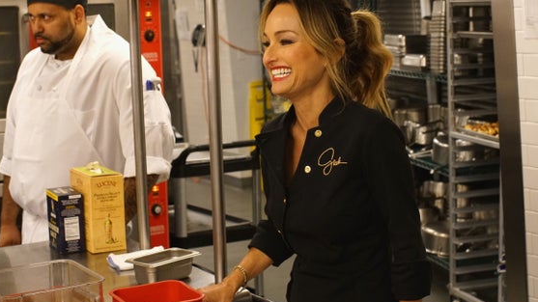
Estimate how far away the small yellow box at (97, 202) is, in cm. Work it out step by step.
Opposite edges: (94, 161), (102, 253)
Actual size ≈ 28.2 cm
Apparent size = √((102 − 94)² + (253 − 161)²) = 92 px
Focal length ≈ 860 px
Distance = focal length × actual size / apparent size = 860 × 28.2 / 92 = 263.6 cm
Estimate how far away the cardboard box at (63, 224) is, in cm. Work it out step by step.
Opposite edges: (64, 186), (68, 254)
Actual size ≈ 21.1 cm
Apparent size = √((68 − 64)² + (254 − 186)²) = 68 px
Distance = focal length × actual size / apparent size = 860 × 21.1 / 68 = 266.9 cm
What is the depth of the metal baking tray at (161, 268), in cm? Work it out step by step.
Opposite edges: (130, 261), (200, 254)
Actual size ≈ 19.0 cm
Apparent size = √((200 − 130)² + (261 − 254)²) = 70 px
Distance = focal length × actual size / apparent size = 860 × 19.0 / 70 = 233.4 cm
